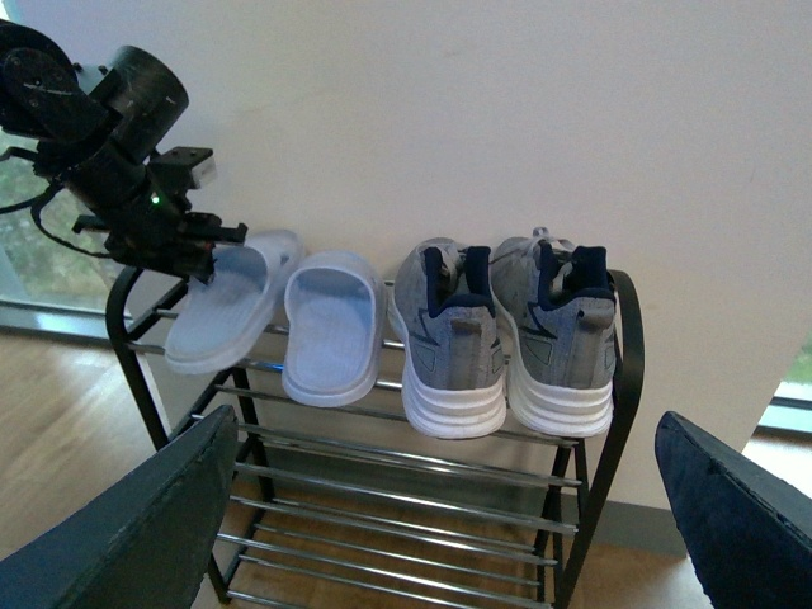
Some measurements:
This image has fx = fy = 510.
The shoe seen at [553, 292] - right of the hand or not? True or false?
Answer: True
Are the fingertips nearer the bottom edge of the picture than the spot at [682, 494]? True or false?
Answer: False
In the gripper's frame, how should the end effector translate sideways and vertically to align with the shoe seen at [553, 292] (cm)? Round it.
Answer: 10cm right, 11cm down
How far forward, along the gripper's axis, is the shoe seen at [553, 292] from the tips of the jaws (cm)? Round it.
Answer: 27cm
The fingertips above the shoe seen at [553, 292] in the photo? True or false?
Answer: False
